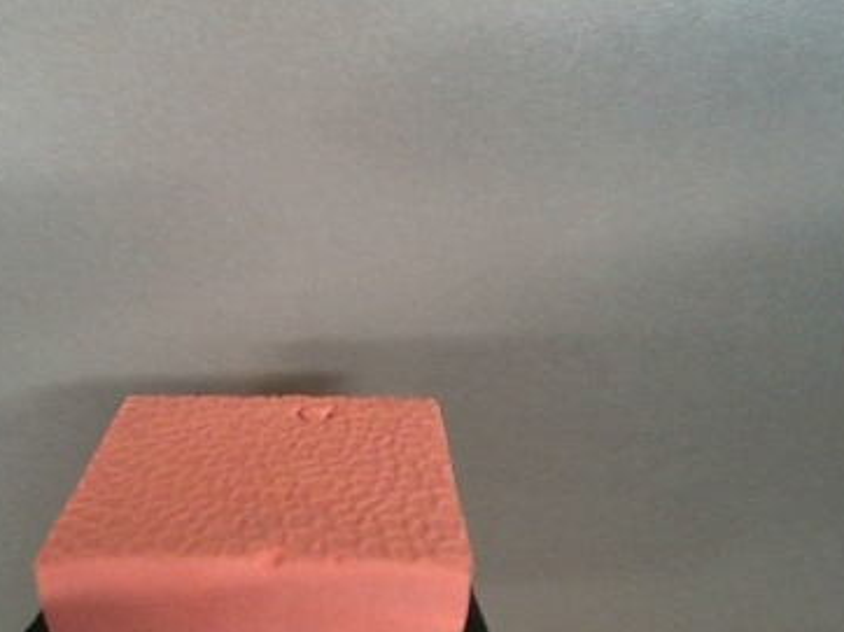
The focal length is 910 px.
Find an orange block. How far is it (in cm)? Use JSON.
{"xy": [255, 570], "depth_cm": 11.7}
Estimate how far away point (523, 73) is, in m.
0.203
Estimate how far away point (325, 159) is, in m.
0.206
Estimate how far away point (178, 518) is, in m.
0.127
